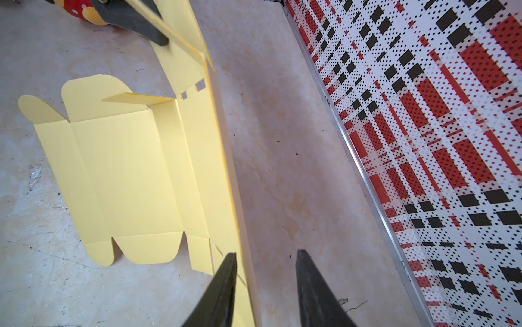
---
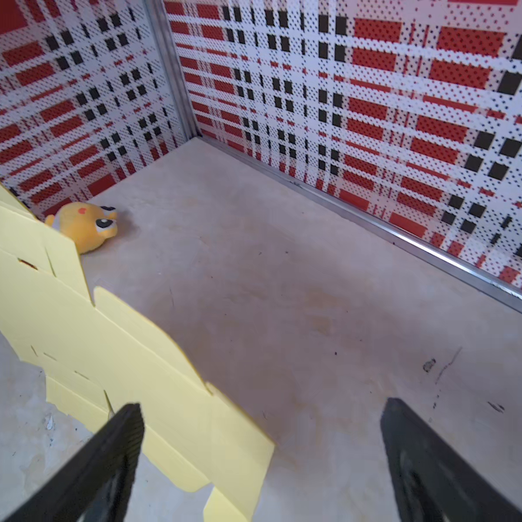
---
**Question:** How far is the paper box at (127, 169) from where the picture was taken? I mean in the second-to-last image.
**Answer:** 7.8 inches

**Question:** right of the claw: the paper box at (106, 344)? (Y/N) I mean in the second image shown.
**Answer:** N

